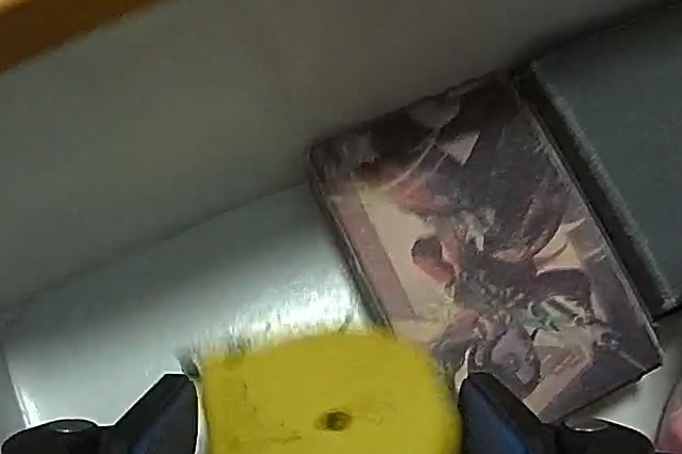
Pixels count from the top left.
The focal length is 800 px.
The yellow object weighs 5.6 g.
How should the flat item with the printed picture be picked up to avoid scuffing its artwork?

Grip it by its edges.

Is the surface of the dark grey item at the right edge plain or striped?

Plain

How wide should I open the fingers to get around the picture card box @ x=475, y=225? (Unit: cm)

Approximately 6 cm

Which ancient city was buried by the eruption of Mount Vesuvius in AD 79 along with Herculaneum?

Pompeii

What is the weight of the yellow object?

5.6 g

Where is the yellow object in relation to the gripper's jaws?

The yellow object is between the two black jaws.

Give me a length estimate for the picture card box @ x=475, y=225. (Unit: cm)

Approximately 8 cm

